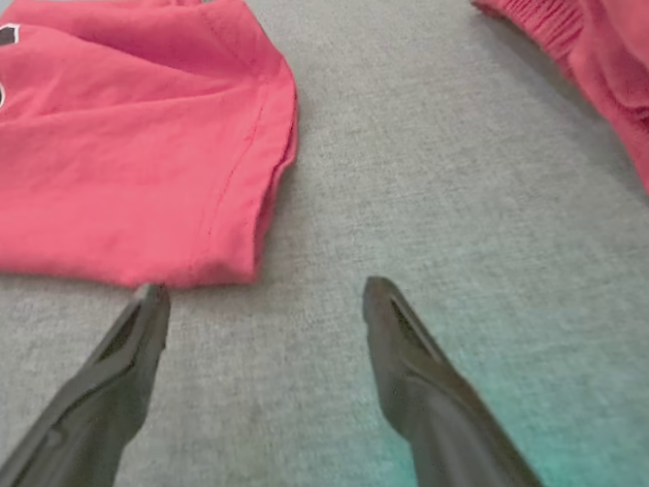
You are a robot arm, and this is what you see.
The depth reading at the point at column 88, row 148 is 6.3 inches.
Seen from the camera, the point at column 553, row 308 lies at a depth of 4.7 inches.
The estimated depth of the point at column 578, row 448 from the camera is 3.9 inches.
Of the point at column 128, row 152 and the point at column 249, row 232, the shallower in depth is the point at column 249, row 232.
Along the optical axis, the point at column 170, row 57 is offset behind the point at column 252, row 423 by 3.6 inches.
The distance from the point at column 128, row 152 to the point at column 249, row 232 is 2.6 inches.
